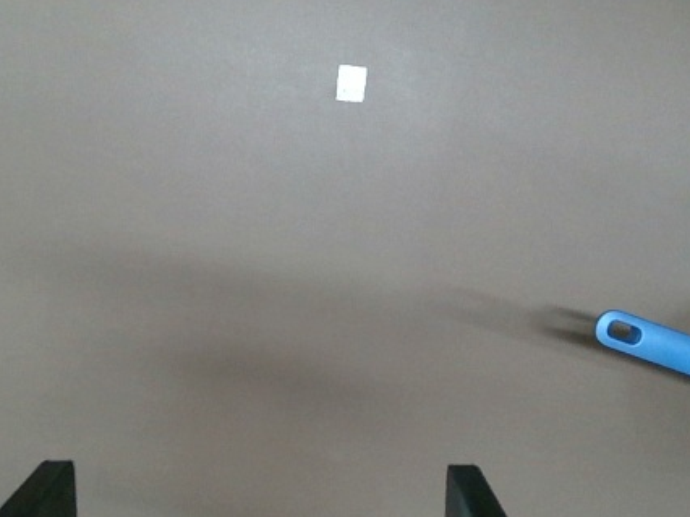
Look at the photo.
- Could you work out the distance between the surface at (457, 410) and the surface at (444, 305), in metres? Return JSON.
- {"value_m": 0.103}
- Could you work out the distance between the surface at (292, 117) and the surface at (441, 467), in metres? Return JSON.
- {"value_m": 0.358}
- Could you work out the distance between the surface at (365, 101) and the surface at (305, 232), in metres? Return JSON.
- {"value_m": 0.129}
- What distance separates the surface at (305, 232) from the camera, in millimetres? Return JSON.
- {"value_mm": 572}
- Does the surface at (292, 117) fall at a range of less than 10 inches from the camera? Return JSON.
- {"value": false}
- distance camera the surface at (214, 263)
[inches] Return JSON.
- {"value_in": 22.5}
